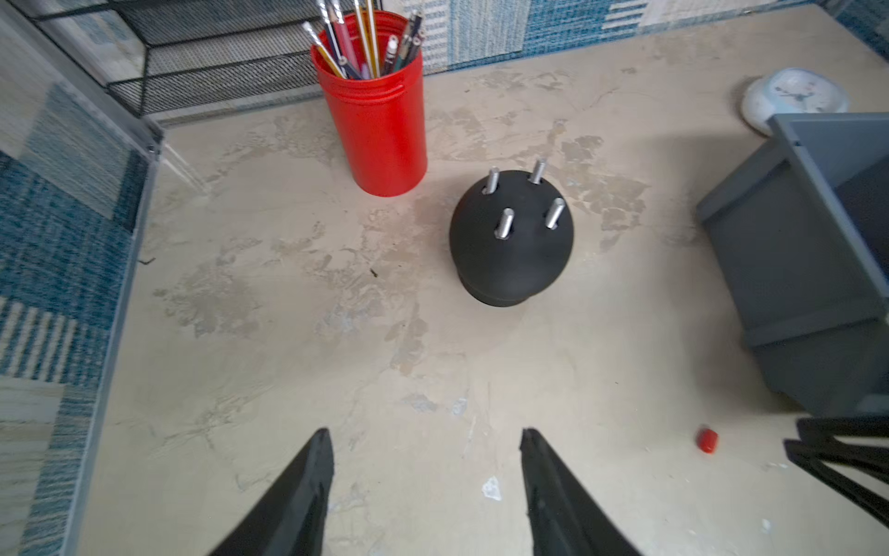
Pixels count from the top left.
<question>Is nudging the tall red cylindrical cup to the right in the camera frame the way to close the gap between it and the gripper?</question>
<answer>yes</answer>
<question>Sweeping your gaze down the frame from its upper edge, which would you notice first, the bare screw at <504, 226> or the tall red cylindrical cup?</question>
<answer>the tall red cylindrical cup</answer>
<question>If the gripper and the tall red cylindrical cup were listed in the camera's left-to-right order, would the tall red cylindrical cup come last?</question>
<answer>no</answer>
